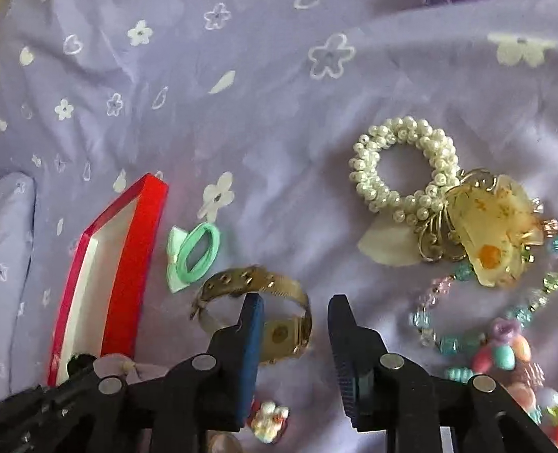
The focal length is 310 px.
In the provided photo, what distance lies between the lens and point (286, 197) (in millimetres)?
196

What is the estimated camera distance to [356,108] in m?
0.19

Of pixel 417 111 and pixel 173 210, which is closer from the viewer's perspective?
pixel 417 111

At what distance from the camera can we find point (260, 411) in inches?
5.35

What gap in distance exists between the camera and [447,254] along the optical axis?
123 millimetres

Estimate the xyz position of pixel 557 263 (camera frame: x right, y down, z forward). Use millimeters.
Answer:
(109, 15, 87)

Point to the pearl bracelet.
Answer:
(406,168)

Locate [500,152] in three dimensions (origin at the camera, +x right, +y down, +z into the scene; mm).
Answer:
(104, -35, 118)

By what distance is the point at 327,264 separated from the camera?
160mm

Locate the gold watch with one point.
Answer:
(263,305)

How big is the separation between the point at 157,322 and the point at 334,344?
179 millimetres

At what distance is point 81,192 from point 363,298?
58.4 cm

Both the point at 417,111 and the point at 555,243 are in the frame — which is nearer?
the point at 555,243

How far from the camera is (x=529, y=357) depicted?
7.9 centimetres

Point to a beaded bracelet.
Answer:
(488, 316)

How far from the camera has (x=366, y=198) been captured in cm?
15.6

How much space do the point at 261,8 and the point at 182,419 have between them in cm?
41.9

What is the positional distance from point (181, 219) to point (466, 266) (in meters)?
0.23

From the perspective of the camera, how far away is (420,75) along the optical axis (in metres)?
0.17

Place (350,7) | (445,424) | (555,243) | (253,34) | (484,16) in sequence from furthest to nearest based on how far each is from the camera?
(253,34)
(350,7)
(484,16)
(555,243)
(445,424)

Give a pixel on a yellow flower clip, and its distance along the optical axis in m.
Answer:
[488,229], 0.093 m
